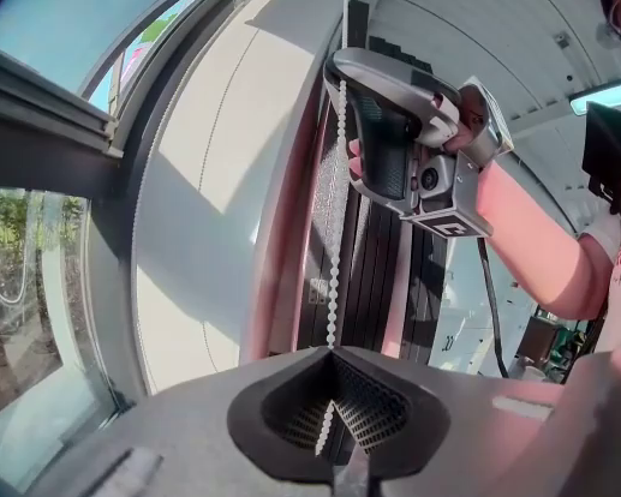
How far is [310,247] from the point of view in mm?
327

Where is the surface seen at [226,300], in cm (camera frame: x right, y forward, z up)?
(-14.3, 28.5, -8.6)

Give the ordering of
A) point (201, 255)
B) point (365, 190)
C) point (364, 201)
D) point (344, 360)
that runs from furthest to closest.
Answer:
1. point (364, 201)
2. point (201, 255)
3. point (365, 190)
4. point (344, 360)

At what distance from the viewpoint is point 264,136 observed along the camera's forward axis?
0.270 m

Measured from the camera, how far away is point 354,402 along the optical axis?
73 millimetres

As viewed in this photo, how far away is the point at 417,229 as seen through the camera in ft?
1.464

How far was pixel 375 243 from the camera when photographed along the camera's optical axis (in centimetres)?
44.5

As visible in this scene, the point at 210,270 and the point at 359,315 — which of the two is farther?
the point at 359,315

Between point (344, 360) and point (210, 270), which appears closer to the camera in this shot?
point (344, 360)

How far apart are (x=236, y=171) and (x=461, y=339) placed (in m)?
1.552

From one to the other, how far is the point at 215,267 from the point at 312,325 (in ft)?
0.679

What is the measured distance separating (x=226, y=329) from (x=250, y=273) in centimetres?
11.5

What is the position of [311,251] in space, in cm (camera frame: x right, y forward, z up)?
(0.2, 32.7, -0.5)

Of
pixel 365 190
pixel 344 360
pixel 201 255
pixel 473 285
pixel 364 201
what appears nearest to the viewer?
pixel 344 360

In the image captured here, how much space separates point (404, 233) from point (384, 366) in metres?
0.445

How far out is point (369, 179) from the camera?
15.3cm

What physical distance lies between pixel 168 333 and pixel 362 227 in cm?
48.6

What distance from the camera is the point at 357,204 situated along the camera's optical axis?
1.440 ft

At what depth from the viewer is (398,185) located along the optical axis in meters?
0.155

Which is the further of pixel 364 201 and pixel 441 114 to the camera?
pixel 364 201

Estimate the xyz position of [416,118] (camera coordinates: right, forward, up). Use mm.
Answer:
(83, 116, 108)

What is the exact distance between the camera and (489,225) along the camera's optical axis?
120mm

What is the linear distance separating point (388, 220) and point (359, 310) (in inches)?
9.87
